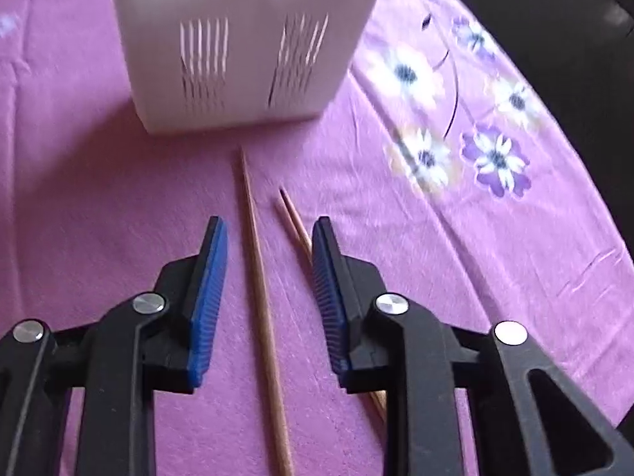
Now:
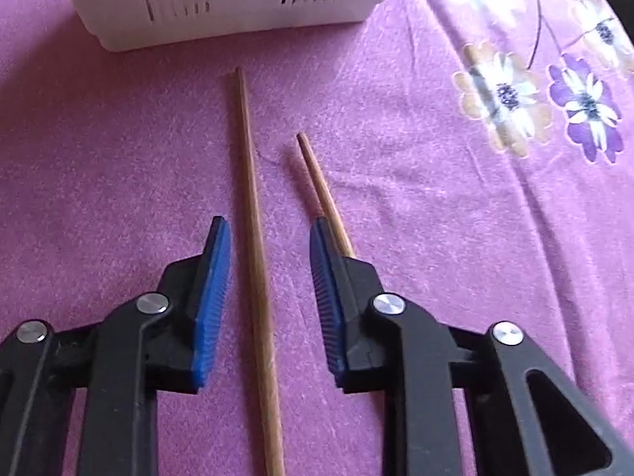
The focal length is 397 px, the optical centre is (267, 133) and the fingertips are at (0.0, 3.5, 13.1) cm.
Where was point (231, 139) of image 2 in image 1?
[238, 192]
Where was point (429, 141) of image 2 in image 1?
[367, 190]
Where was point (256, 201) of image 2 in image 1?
[255, 231]
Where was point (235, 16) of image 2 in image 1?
[238, 114]
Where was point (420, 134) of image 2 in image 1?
[361, 186]
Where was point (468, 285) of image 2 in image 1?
[401, 282]
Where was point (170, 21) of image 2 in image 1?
[197, 117]
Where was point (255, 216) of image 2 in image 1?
[255, 241]
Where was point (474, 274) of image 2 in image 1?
[405, 275]
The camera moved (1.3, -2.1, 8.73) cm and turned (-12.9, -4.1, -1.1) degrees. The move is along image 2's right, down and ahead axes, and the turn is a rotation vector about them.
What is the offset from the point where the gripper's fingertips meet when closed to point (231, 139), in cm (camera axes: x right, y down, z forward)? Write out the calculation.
In image 1: (238, 192)
Lens distortion: small
With the camera's turn undone = (238, 192) rotated by (12.9, 4.1, 1.1) degrees = (266, 102)
Disparity in y = 102 - 139 = -37 px
Pixels from centre = 102 - 133 = -31 px
Depth = (focal length × move down - pixels from centre × move ahead) / disparity = (397 × (-2.1) - (-31) × 8.73) / (-37) = (-833.7 - (-270.63)) / (-37) = -563.07 / (-37) = 15.2 cm
Right of the camera = (x - centre x) × depth / focal length = (231 - 267) × 15.2 / 397 = -1.4 cm
Down from the camera = (y - centre y) × depth / focal length = (139 - 133) × 15.2 / 397 = 0.2 cm
Offset = (right, down, depth) - fingertips = (-1.4, 0.2, 15.2) - (0.0, 3.5, 13.1) = (-1.4, -3.3, 2.1) cm
Is that point where the fingertips would close? no
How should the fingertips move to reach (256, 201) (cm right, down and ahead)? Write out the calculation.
In image 1: (255, 231)
Lens distortion: small
With the camera's turn undone = (255, 231) rotated by (12.9, 4.1, 1.1) degrees = (282, 140)
Disparity in y = 140 - 201 = -61 px
Pixels from centre = 140 - 133 = 7 px
Depth = (focal length × move down - pixels from centre × move ahead) / disparity = (397 × (-2.1) - 7 × 8.73) / (-61) = (-833.7 - 61.11) / (-61) = -894.81 / (-61) = 14.7 cm
Right of the camera = (x - centre x) × depth / focal length = (256 - 267) × 14.7 / 397 = -0.4 cm
Down from the camera = (y - centre y) × depth / focal length = (201 - 133) × 14.7 / 397 = 2.5 cm
Offset = (right, down, depth) - fingertips = (-0.4, 2.5, 14.7) - (0.0, 3.5, 13.1) = (-0.4, -1.0, 1.6) cm
Is that point where the fingertips would close? no
